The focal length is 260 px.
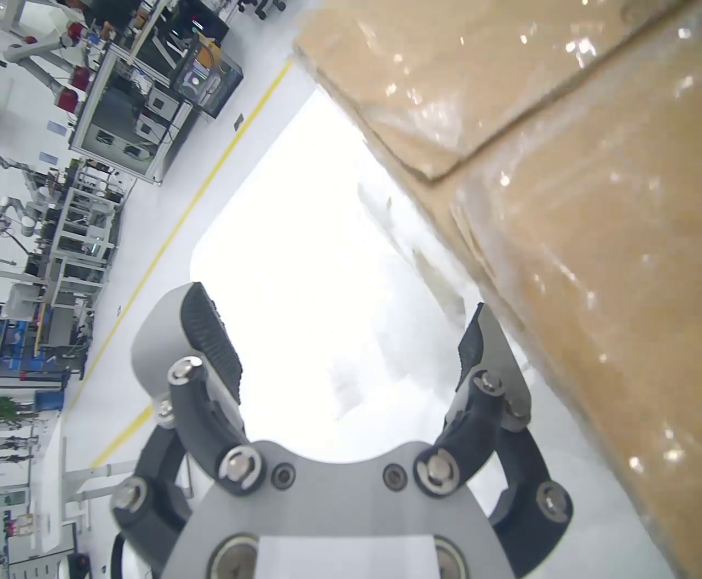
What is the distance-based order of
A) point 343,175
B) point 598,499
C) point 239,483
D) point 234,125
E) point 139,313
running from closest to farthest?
point 239,483
point 598,499
point 343,175
point 234,125
point 139,313

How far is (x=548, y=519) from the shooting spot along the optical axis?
66 millimetres

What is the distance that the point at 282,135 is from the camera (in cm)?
41.4

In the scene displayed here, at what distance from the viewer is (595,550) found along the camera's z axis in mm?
133

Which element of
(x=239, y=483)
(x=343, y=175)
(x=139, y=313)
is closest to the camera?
(x=239, y=483)

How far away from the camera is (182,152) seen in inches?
106.74

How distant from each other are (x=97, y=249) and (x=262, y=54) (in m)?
3.71

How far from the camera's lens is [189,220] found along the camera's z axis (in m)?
2.22

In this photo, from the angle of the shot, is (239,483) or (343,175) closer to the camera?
(239,483)

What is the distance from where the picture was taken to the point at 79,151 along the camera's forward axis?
8.109 ft

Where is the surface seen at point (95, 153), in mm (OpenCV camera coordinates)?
(-2577, -1450, 2541)

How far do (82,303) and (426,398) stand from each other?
5734 millimetres

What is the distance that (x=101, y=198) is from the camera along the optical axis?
3970 millimetres

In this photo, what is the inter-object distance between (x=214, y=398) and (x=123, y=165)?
3.81 m

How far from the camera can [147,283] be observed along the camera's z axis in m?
2.59

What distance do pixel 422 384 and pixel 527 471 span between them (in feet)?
0.46

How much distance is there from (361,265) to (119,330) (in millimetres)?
3769

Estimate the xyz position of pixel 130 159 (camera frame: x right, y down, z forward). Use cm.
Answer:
(-230.7, -144.8, 271.6)

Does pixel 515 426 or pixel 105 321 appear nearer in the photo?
pixel 515 426

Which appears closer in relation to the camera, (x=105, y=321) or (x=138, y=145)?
(x=138, y=145)

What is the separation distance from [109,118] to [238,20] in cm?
177.2

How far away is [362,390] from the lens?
0.798ft

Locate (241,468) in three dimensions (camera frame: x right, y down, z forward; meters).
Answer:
(-0.024, 0.043, 0.062)
